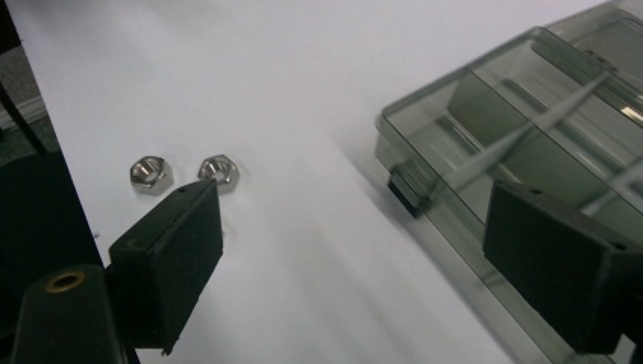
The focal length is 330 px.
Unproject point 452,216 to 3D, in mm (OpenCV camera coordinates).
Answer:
(65, 17, 162)

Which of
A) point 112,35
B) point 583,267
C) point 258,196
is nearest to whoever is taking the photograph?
point 583,267

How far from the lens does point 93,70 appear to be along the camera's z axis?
9.81 inches

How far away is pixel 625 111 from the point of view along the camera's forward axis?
192mm

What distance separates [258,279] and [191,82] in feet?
0.509

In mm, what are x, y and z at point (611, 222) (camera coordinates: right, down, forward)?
(142, 20, 160)

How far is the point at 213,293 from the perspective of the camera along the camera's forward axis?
172 mm

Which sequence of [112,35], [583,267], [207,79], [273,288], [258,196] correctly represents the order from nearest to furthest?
[583,267] → [273,288] → [258,196] → [207,79] → [112,35]

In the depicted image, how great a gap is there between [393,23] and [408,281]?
8.19 inches

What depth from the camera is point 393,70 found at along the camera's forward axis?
0.247 metres

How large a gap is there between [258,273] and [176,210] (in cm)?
10.9

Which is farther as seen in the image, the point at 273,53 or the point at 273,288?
the point at 273,53

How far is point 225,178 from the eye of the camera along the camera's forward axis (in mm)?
193

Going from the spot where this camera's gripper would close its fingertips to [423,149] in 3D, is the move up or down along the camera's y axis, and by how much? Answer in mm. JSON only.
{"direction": "up", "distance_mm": 27}

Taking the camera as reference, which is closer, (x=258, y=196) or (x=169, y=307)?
(x=169, y=307)

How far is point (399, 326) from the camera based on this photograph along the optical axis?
164 millimetres

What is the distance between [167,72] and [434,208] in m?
0.214

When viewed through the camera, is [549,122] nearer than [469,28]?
Yes

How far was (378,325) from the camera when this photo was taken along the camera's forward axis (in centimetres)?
16.5

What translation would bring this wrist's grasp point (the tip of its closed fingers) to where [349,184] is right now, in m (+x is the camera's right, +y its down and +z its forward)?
(0.009, -0.005, 0.090)

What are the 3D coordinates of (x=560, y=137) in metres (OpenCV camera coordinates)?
(0.157, -0.029, 0.215)

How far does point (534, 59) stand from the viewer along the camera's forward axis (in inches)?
9.22

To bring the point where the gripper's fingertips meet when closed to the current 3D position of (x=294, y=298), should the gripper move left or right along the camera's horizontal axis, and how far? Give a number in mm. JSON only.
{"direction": "left", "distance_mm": 22}

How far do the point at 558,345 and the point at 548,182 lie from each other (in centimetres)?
8.6

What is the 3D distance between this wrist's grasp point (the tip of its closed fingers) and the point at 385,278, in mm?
82

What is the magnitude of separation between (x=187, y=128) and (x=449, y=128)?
176mm

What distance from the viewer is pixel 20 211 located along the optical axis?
289 mm
